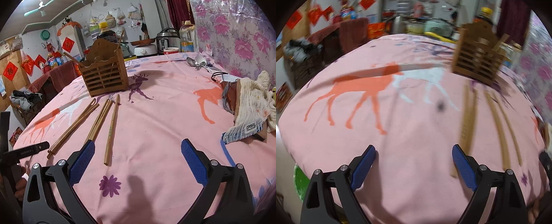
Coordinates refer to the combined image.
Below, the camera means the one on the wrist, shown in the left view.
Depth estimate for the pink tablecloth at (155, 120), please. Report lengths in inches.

around 7.9 in

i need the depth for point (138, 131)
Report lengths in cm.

around 18.9 cm

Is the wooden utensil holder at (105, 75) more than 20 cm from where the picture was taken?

yes

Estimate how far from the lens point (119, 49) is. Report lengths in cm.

around 30.3 cm

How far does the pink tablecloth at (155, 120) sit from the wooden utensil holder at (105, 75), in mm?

around 228 mm

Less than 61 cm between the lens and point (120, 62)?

yes

